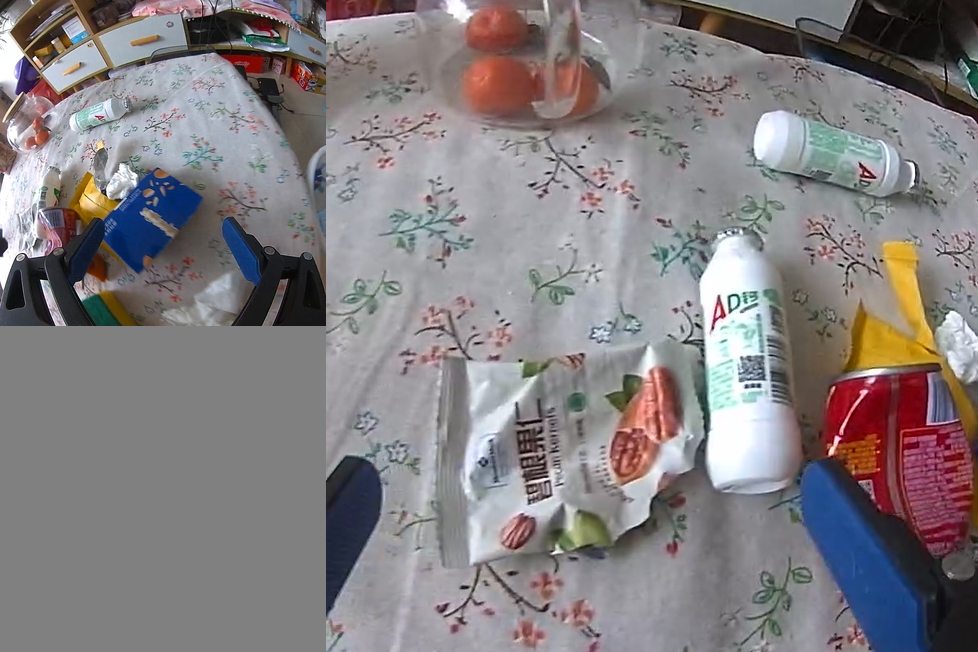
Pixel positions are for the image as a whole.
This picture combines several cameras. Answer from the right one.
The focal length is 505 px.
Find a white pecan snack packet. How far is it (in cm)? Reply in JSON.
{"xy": [559, 454], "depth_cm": 18.3}
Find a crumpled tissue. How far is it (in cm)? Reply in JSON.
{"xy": [964, 344], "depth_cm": 22.3}
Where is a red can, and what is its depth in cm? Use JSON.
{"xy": [903, 454], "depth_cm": 15.9}
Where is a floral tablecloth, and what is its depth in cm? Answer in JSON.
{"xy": [363, 233], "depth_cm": 23.0}
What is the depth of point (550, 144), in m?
0.271
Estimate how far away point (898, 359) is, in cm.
21.7
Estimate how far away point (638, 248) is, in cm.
24.1
